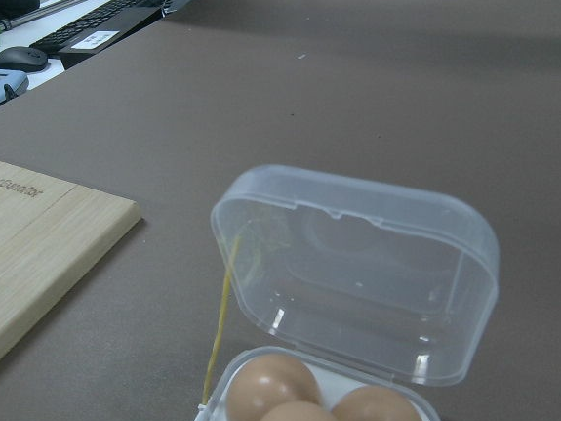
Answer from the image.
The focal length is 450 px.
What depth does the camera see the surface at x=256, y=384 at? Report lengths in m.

Looks like 0.187 m.

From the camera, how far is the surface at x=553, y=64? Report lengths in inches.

Depth: 19.9 in.

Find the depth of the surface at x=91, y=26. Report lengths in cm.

96.3 cm or so.

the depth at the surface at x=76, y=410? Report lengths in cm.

The surface at x=76, y=410 sits about 24.4 cm away.

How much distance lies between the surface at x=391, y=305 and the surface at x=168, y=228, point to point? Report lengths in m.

Roughly 0.206 m.

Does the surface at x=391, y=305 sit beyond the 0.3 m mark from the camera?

no

